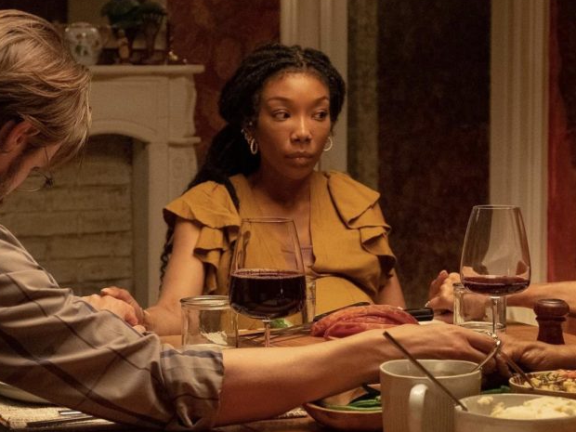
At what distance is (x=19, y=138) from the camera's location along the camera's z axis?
5.80 feet

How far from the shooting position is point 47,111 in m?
1.76

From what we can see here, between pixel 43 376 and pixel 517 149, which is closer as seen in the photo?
pixel 43 376

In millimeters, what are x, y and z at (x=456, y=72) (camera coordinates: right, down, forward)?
(775, -658, 5995)

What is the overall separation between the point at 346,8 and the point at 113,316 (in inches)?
167

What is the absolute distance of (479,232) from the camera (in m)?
1.89

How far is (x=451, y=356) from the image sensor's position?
1.68 m

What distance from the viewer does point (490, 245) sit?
6.18ft

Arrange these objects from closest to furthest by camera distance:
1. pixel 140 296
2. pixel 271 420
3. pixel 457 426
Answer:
pixel 457 426
pixel 271 420
pixel 140 296

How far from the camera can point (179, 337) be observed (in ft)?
7.62

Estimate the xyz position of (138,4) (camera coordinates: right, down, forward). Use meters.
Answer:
(-0.60, -0.85, 5.21)

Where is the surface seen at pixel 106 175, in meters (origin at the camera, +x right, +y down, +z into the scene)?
(-0.75, -0.17, 5.42)

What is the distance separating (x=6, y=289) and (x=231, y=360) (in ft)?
1.00

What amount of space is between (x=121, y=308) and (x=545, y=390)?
753 millimetres

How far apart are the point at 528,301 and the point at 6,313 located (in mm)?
1300

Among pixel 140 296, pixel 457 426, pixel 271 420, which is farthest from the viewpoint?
pixel 140 296

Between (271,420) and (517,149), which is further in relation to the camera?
(517,149)

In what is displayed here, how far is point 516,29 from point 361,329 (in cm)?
408

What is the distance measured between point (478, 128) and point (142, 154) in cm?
160

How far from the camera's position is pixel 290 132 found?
305 centimetres

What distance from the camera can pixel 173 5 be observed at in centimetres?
541

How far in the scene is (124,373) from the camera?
1.60 metres
